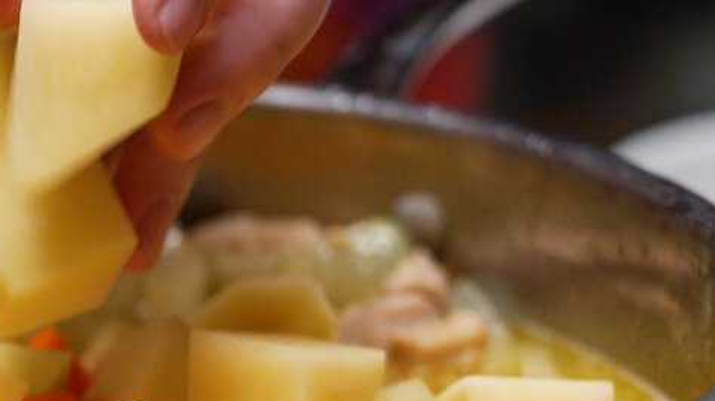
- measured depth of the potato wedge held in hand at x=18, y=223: 16.9 in
